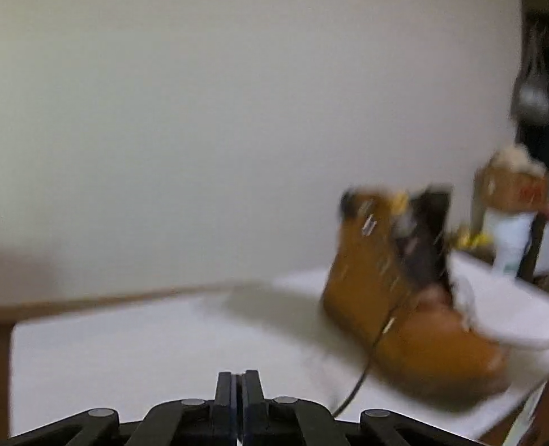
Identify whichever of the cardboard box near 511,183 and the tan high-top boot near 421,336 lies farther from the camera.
The cardboard box.
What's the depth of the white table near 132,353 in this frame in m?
Around 0.43 m.
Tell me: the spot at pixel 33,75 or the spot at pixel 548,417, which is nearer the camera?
The spot at pixel 548,417.
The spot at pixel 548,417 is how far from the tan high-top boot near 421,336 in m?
Around 1.26 m.
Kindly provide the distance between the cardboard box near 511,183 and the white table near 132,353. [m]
Around 2.06 m.
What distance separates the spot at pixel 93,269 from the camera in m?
Around 1.64 m.
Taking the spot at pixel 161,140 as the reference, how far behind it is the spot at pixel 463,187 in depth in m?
Around 0.56 m.
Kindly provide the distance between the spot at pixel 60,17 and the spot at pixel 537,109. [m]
Around 2.38 m.
